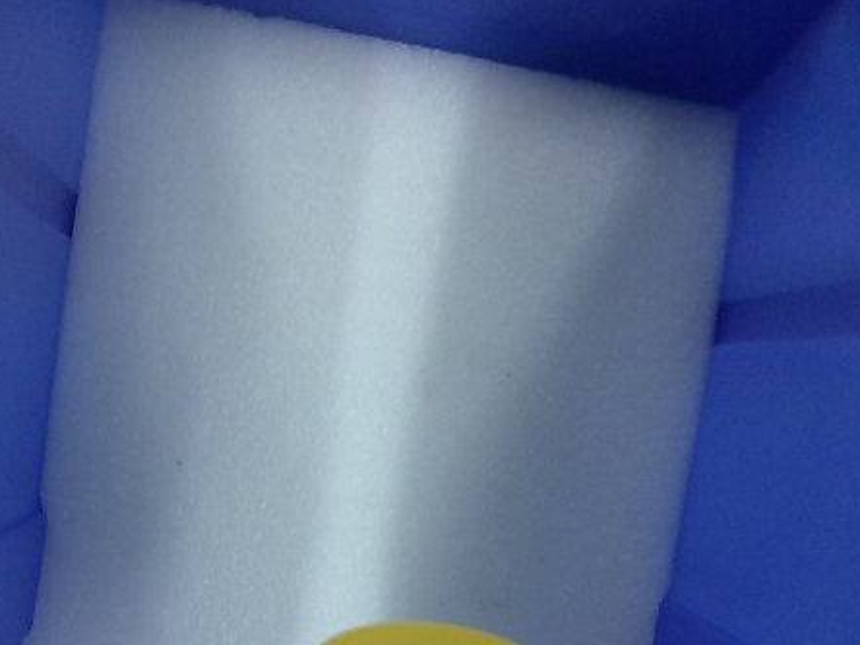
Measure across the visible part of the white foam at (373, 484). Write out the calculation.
True size ≈ 17.2 cm
Endpoints: (51, 441), (675, 526)
Size in pixels = √((675 − 51)² + (526 − 441)²) = 630 px
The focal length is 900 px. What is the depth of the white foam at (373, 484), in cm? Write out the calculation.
Distance = focal length × true size ÷ size in pixels = 900 × 17.2 ÷ 630 = 24.6 cm
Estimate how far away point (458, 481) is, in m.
0.248
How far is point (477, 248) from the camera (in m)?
0.245
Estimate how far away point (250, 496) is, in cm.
24.4
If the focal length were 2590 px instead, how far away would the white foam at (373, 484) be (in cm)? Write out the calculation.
Distance = focal length × true size ÷ size in pixels = 2590 × 17.2 ÷ 630 = 70.7 cm
